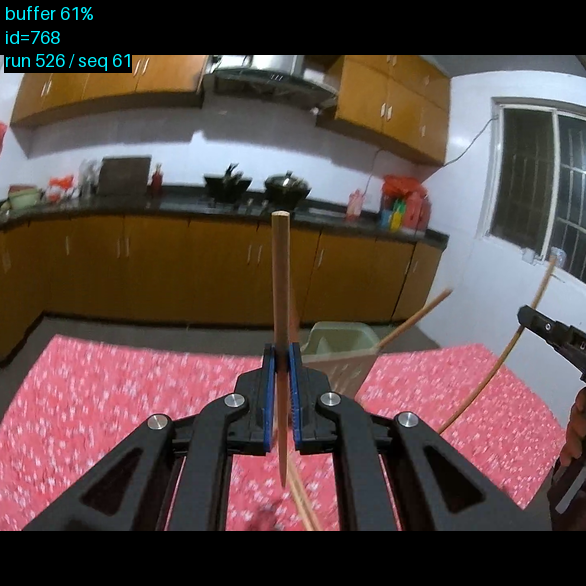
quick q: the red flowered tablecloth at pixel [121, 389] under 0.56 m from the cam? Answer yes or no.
yes
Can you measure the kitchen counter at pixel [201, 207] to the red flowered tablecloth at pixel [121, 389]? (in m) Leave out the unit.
1.16
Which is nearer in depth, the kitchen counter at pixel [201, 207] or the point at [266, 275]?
kitchen counter at pixel [201, 207]
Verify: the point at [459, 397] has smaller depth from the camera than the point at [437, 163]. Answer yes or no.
yes
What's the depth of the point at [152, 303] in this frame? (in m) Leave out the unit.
1.35
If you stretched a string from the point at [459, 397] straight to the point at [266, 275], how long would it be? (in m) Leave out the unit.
1.23
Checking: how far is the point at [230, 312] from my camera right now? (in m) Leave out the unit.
1.53
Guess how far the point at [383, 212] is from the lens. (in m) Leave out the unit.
2.01
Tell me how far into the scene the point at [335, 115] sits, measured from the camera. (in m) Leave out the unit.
1.37
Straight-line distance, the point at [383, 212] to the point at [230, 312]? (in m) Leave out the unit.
1.52
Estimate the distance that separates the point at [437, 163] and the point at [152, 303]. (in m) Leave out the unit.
2.51
